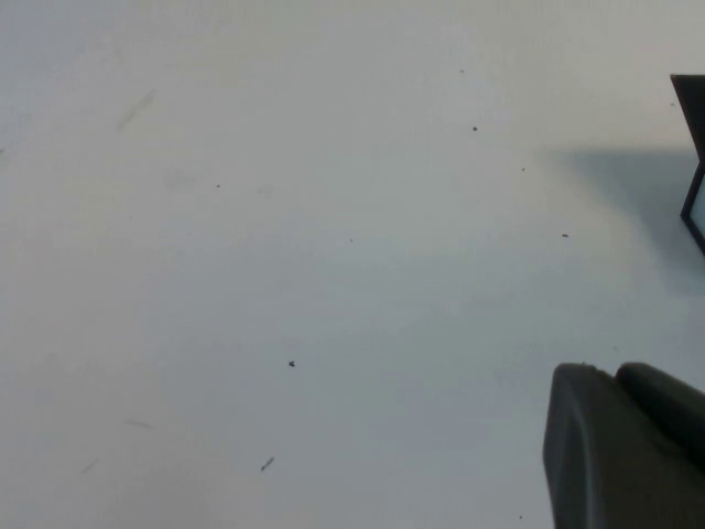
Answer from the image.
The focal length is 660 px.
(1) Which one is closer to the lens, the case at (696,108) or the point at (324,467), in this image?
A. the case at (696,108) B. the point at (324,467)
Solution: B.
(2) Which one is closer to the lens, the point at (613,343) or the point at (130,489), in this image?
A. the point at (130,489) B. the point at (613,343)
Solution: A.
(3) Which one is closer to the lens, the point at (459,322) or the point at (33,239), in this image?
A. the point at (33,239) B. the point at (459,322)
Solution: B.
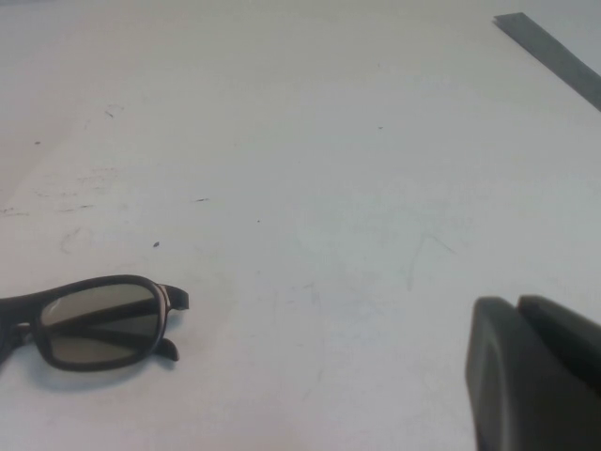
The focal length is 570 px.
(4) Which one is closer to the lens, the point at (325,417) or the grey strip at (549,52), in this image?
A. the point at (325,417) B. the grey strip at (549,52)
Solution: A.
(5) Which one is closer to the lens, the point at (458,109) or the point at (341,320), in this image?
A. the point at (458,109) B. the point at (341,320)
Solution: B.
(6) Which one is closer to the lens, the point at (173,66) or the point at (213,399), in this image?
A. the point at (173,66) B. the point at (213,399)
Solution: B.
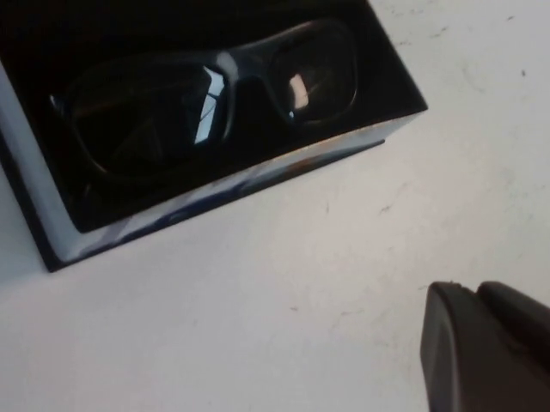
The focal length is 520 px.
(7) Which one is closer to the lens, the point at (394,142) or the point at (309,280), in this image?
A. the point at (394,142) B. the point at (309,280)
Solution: B.
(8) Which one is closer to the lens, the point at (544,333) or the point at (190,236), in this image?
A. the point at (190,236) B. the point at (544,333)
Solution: B.
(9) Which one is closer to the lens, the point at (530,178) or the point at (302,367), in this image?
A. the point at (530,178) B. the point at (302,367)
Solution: B.
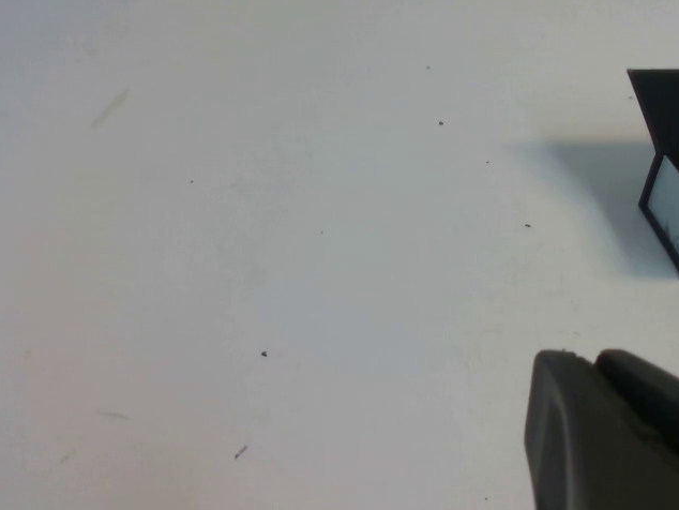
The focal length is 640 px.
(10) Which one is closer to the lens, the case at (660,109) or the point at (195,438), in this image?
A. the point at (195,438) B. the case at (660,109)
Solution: A.
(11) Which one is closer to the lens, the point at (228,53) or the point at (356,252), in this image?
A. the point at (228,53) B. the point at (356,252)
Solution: B.
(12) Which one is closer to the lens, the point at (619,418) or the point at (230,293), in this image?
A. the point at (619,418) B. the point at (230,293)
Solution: A.
